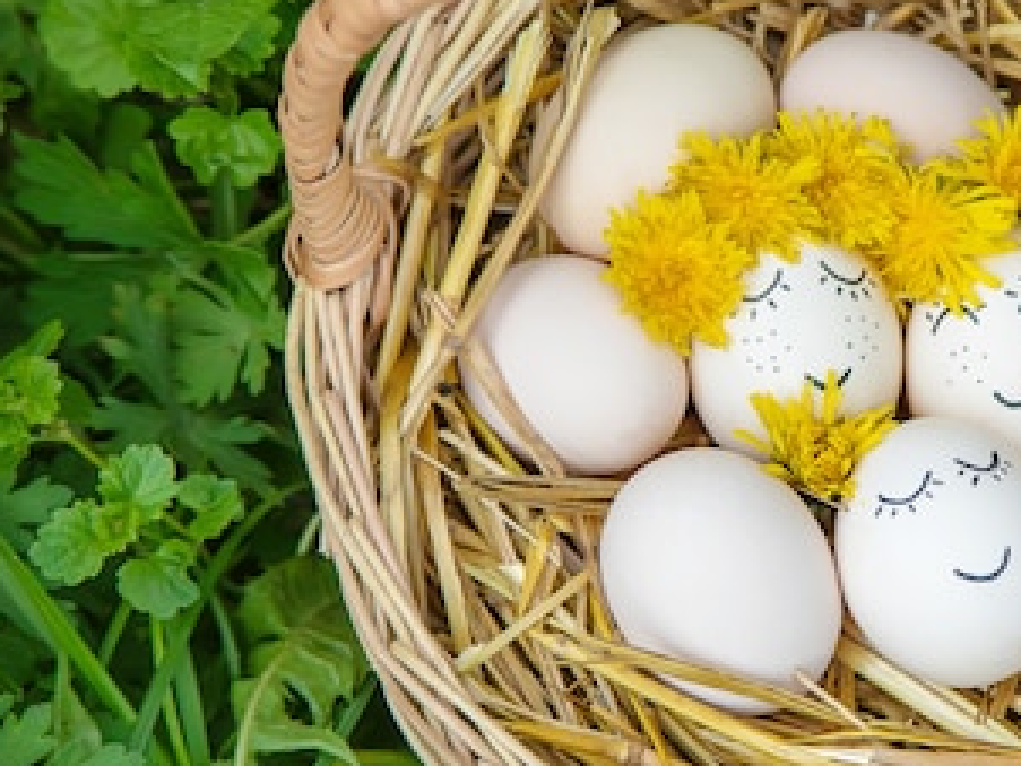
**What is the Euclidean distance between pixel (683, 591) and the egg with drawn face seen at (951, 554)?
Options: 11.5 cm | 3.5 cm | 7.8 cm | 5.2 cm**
5.2 cm

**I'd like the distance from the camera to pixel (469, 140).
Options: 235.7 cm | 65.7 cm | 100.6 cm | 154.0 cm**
65.7 cm

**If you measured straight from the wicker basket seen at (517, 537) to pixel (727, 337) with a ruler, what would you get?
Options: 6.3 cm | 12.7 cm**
6.3 cm

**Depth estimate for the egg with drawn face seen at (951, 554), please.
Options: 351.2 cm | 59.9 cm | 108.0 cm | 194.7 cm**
59.9 cm

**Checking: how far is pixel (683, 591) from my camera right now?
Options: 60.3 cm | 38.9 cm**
60.3 cm

